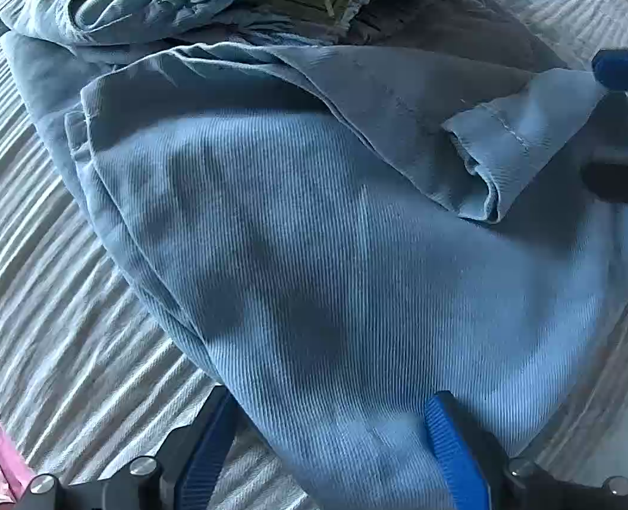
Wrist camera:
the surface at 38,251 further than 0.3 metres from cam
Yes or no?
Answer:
No
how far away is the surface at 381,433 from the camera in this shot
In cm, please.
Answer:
Around 10.8 centimetres
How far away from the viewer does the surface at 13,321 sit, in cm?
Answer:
Around 12.8 centimetres
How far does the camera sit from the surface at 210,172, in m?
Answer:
Around 0.121 metres
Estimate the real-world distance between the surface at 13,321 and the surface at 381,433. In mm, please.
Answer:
Around 168 millimetres
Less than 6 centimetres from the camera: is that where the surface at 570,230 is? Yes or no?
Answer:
No
